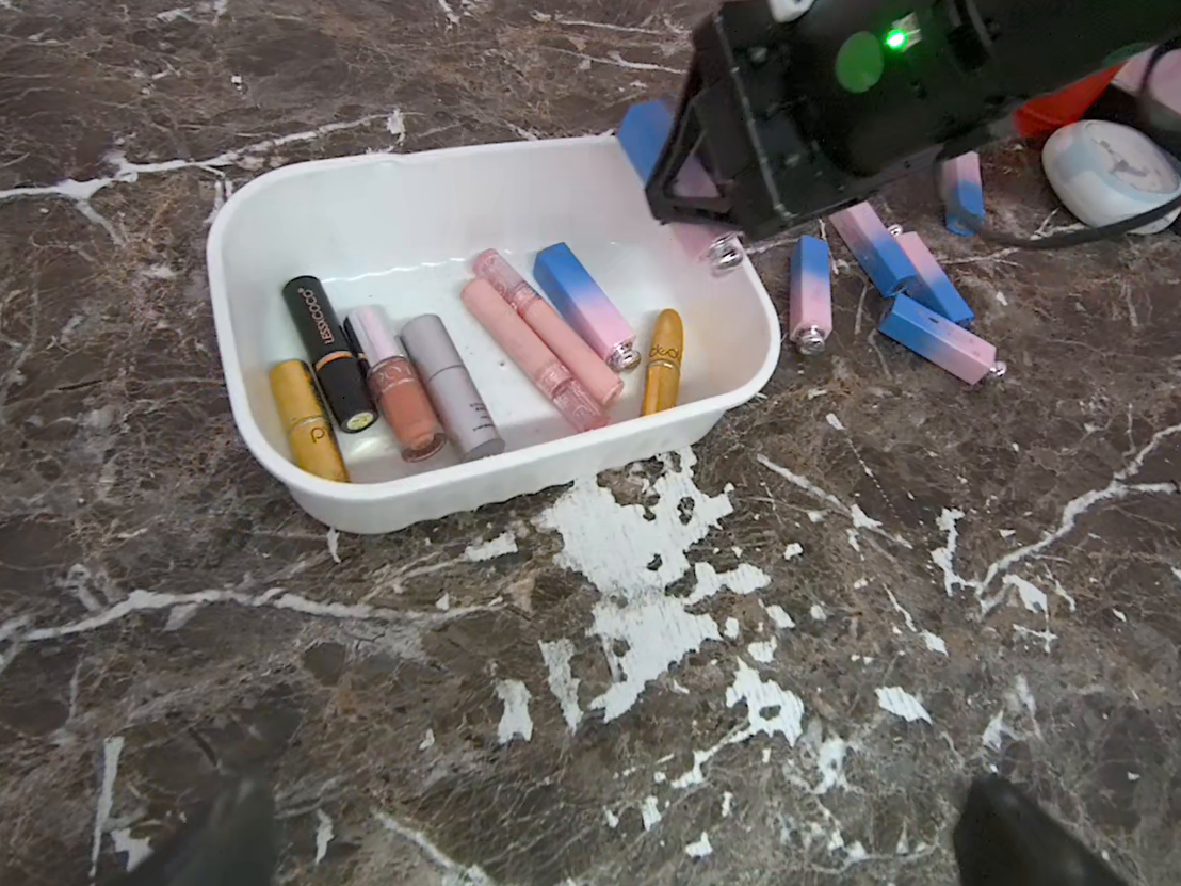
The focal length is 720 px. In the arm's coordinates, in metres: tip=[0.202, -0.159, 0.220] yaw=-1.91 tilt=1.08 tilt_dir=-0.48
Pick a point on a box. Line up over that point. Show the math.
Box: at (481, 487)
Where the gripper would land: (477, 879)
Gap right in the image ≈ -0.016 m
Gap up in the image ≈ 0.128 m
Image right, in the arm's axes = (cos(yaw), sin(yaw)) = (cos(-1.91), sin(-1.91)) = (-0.333, -0.943)
Image up, in the arm's axes = (-sin(yaw), cos(yaw)) = (0.943, -0.333)
Move = gap right × image right + gap up × image up = -0.016 × (-0.333, -0.943) + 0.128 × (0.943, -0.333) = (0.126, -0.028) m
Target = tip + move = (0.202, -0.159) + (0.126, -0.028) = (0.328, -0.187) m
Length of the move = √(0.126² + (-0.028)²) = 0.129 m
Lined up before moving (within 0.02 m)? 0.129 ≥ 0.02, so no
